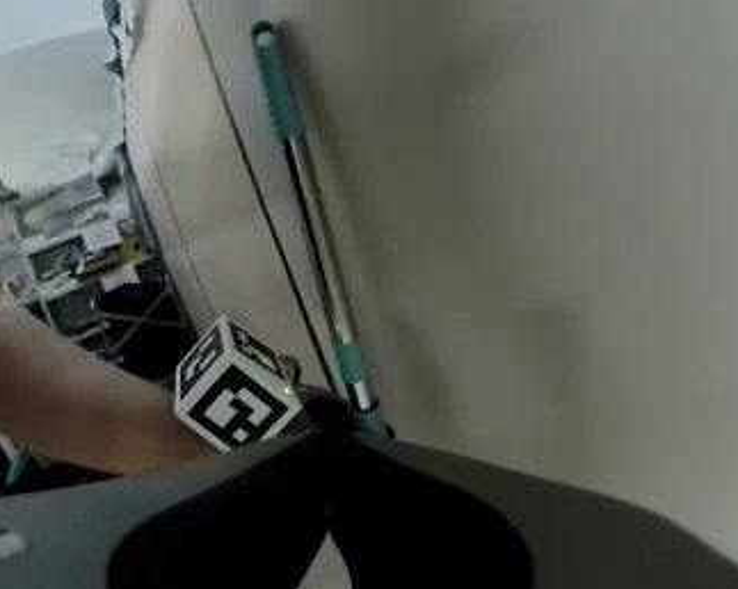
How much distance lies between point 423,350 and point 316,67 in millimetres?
219

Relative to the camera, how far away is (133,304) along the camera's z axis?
179.6cm

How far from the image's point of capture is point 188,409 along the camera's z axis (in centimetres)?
20.6

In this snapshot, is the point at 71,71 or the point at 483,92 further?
the point at 71,71

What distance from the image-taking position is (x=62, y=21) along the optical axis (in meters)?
1.253

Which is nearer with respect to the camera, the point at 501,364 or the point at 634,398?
the point at 634,398

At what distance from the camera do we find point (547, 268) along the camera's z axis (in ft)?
0.522

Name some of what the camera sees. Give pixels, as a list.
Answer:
- mop pole [314,227]

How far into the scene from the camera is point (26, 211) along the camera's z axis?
6.384 ft

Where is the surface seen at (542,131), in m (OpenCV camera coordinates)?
(0.073, -0.066, 0.128)

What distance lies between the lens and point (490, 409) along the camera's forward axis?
0.239m

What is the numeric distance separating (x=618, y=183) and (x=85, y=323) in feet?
10.602

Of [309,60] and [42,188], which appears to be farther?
[42,188]

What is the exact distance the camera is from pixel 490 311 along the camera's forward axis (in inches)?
7.88

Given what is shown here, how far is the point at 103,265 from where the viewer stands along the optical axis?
2342mm

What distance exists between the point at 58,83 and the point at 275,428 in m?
2.898

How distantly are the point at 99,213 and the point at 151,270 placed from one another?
2.189ft

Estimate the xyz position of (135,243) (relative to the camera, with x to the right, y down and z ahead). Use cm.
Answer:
(-195.5, -41.2, 250.1)
